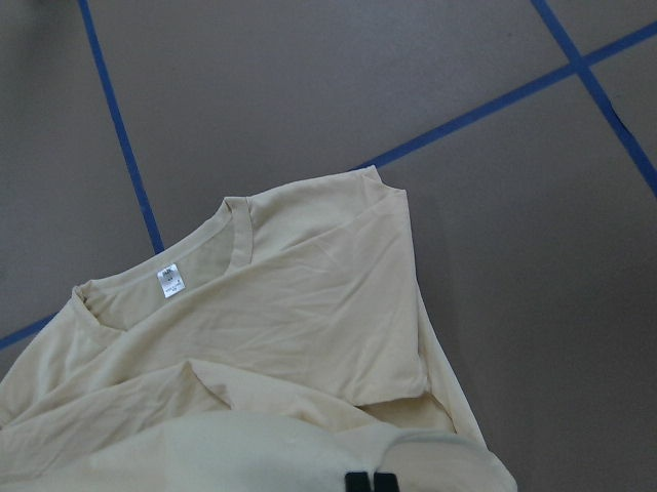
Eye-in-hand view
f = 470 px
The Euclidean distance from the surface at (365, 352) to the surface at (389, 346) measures 19mm.
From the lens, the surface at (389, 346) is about 371mm away.
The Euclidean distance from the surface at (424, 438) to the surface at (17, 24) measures 617mm.
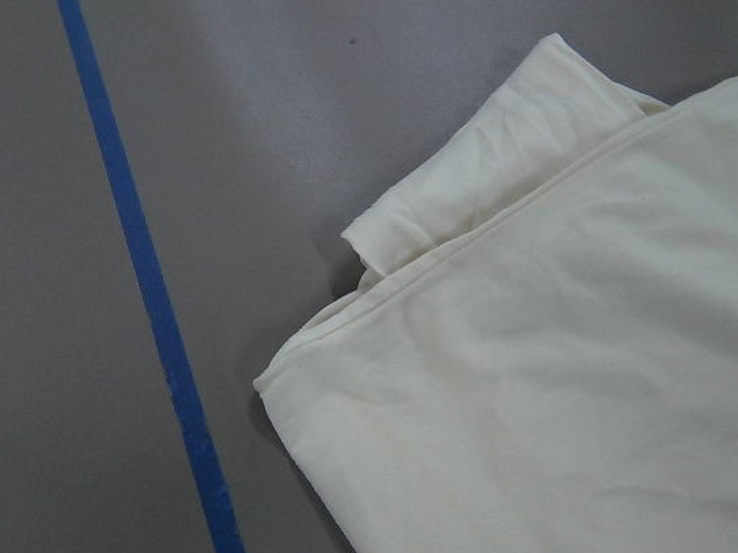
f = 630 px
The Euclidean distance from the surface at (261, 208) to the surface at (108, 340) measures 82mm.
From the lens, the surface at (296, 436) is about 238mm away.
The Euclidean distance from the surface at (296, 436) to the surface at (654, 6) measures 264mm.
